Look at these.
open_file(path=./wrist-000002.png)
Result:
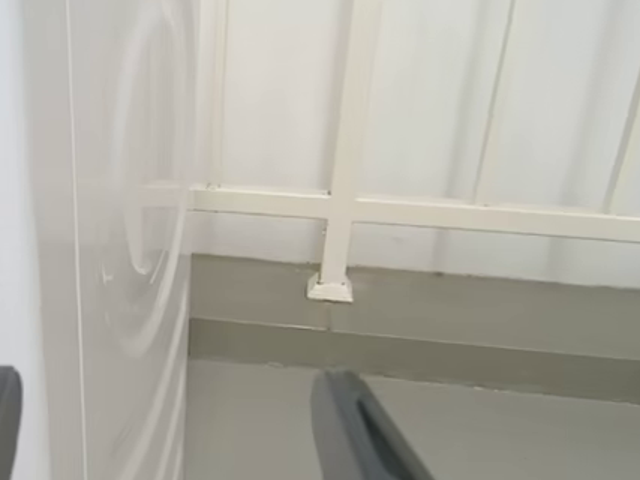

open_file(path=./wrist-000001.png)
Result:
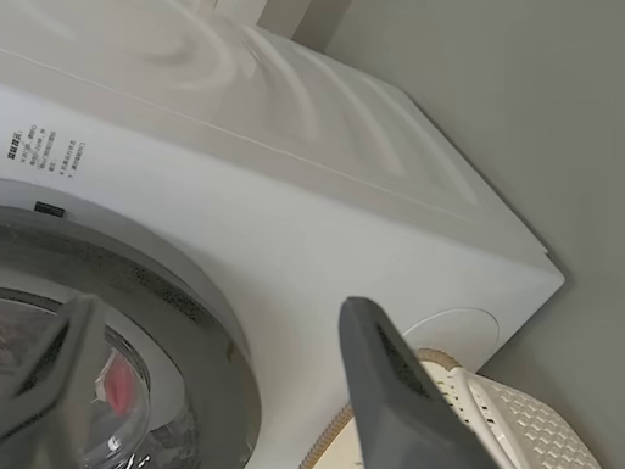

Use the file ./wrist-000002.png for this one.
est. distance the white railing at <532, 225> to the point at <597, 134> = 0.2 metres.
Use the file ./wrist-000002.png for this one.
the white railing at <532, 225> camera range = 1.3 metres.
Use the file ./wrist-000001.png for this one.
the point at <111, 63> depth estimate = 0.5 metres.
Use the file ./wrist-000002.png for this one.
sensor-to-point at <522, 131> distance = 1.3 metres.
